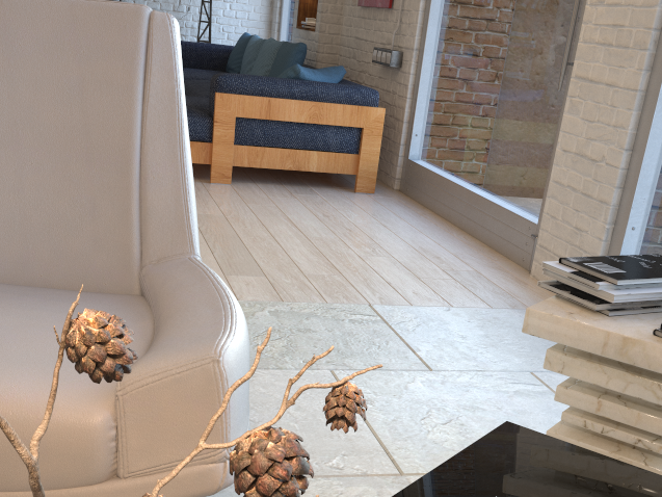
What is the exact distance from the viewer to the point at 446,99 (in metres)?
5.73

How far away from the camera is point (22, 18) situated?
207cm

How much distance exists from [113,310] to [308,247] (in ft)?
8.45

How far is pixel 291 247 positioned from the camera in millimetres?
4351

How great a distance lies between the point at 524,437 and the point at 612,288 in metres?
0.47

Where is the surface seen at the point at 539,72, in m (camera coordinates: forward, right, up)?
(4.62, 1.01, 0.84)

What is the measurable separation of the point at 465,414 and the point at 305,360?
22.4 inches

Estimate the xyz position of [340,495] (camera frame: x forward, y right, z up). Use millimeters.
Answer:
(2053, 22, -571)

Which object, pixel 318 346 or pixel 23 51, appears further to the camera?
pixel 318 346

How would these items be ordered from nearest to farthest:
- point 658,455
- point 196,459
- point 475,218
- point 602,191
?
point 196,459 → point 658,455 → point 602,191 → point 475,218

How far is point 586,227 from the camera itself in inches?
154

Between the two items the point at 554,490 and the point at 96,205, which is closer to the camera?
the point at 554,490

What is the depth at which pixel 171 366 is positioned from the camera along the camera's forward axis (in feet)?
4.55

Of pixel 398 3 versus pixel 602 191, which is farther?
pixel 398 3

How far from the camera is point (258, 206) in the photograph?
17.1 feet

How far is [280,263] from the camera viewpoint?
159 inches

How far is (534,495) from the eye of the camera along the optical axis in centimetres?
143

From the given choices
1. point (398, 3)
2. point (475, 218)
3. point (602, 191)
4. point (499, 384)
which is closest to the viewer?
point (499, 384)

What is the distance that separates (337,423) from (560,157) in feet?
12.7

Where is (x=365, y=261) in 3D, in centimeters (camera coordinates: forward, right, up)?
(426, 16, -6)

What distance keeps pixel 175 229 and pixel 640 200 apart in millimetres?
2298

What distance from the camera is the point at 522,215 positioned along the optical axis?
457cm

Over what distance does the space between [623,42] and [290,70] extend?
2.54m
